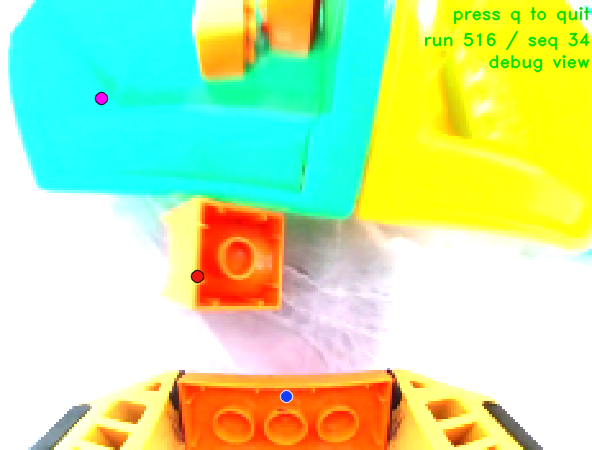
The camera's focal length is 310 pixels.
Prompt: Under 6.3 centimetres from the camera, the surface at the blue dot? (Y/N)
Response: N.

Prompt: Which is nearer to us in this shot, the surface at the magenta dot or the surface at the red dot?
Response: surface at the red dot

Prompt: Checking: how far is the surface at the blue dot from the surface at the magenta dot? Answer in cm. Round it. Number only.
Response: 14

